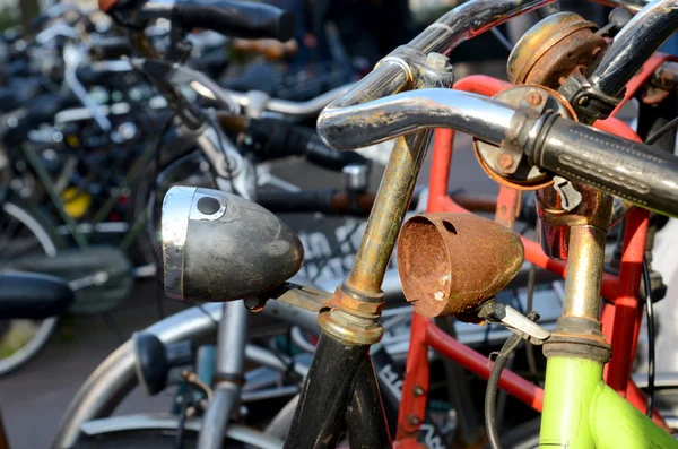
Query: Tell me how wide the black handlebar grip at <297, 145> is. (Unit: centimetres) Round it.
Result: 3 cm
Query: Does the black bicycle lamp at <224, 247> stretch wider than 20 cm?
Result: no
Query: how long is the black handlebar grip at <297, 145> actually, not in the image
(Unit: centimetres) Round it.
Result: 14 cm
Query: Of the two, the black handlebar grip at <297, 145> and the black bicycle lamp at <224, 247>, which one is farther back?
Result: the black handlebar grip
